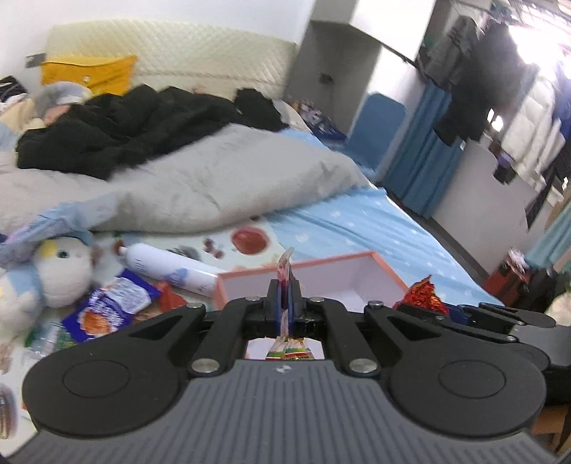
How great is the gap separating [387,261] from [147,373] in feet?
2.390

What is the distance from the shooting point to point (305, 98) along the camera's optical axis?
2.046 m

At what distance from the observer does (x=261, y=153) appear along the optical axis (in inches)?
31.87

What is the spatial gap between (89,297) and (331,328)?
0.479m

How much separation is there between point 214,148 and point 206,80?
1150 mm

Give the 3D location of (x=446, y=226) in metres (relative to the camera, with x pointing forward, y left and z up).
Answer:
(2.189, -1.507, -0.036)

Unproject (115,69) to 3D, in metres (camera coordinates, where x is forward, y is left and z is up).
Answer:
(1.127, 0.981, 0.890)

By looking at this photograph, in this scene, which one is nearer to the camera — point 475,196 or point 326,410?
point 326,410

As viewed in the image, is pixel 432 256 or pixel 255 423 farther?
pixel 432 256

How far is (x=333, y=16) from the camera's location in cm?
140.0

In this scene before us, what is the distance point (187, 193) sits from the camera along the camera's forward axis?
605mm

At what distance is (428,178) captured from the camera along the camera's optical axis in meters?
2.184

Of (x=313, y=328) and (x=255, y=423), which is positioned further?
(x=313, y=328)

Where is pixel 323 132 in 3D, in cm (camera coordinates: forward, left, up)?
(189.8, -28.0, 66.3)

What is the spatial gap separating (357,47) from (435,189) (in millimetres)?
1401

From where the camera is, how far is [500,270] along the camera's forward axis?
131.9cm

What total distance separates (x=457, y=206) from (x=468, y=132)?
1037mm

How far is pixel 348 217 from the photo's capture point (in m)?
0.839

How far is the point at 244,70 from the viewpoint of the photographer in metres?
1.654

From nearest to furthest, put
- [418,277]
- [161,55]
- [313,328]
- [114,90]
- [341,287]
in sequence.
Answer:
[313,328] < [341,287] < [418,277] < [114,90] < [161,55]

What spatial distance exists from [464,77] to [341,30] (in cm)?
96.1

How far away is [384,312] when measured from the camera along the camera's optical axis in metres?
0.091

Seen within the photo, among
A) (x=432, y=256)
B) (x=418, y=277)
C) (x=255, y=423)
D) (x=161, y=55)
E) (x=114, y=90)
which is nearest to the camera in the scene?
(x=255, y=423)
